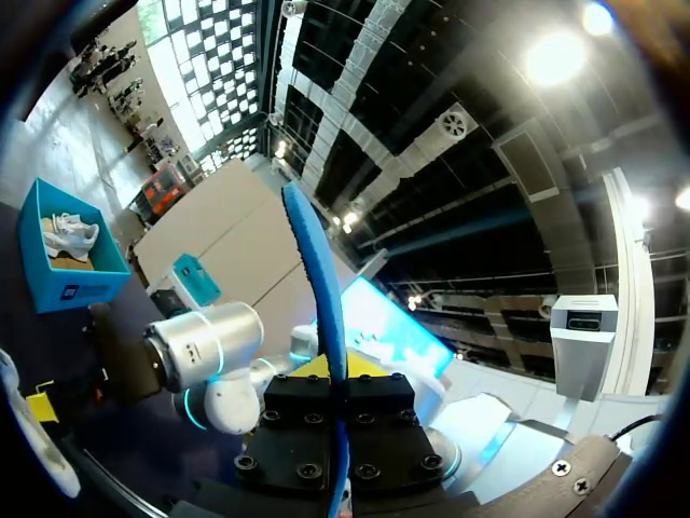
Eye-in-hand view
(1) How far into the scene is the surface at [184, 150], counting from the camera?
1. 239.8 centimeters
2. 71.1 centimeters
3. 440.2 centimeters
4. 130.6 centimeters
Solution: 3
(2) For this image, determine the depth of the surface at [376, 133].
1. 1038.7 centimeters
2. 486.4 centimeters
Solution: 2
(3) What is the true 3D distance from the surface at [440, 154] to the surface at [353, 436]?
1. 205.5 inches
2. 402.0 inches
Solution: 1
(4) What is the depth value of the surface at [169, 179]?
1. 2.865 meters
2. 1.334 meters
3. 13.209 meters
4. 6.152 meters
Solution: 1
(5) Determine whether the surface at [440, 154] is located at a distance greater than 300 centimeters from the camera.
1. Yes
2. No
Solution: 1
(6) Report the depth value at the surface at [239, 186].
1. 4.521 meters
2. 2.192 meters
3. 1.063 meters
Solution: 2
